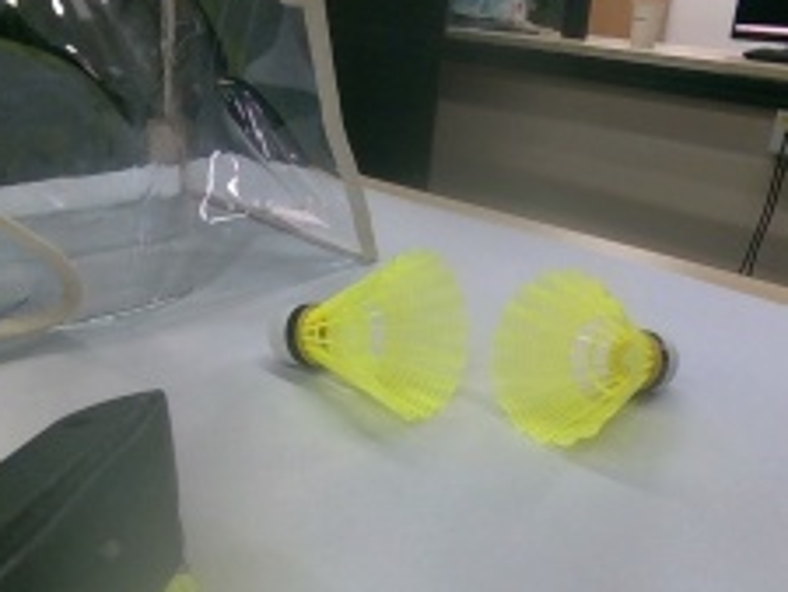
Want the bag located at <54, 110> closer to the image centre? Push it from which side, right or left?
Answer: left
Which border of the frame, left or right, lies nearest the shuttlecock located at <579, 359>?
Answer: right
